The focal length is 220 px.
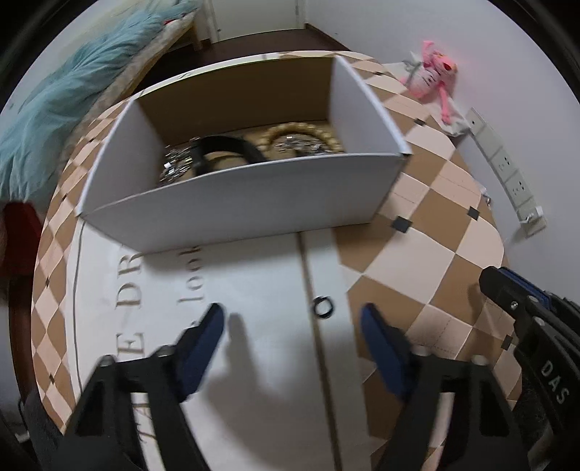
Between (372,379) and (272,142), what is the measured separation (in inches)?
7.71

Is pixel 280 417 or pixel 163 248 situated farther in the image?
pixel 163 248

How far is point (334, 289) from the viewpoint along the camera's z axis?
0.136 m

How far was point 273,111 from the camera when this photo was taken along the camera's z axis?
0.173 m

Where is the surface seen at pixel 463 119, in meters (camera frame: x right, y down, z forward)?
(0.584, -0.432, 0.493)

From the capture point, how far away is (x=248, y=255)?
0.145 metres

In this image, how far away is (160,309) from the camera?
13.3 cm

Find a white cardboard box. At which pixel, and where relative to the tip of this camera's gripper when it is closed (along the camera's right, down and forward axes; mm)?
[253, 202], offset (-18, -56, -23)

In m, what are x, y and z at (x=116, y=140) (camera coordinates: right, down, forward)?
(-0.126, -0.077, 0.110)

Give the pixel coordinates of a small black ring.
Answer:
(322, 306)

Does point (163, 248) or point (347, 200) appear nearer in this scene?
point (347, 200)

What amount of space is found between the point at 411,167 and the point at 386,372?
168 millimetres

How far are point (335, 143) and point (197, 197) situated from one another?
12.6cm

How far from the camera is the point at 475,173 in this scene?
54.6cm

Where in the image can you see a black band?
(232, 144)

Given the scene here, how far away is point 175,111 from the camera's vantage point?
0.151 metres

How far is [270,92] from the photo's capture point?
0.155 m

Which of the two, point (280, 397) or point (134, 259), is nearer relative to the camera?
point (280, 397)

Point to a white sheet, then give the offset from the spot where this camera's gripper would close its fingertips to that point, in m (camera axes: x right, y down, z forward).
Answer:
[253, 275], offset (-0.024, -0.016, 0.010)

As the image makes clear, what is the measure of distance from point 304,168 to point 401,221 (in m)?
0.099

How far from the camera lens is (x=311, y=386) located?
11.5 centimetres
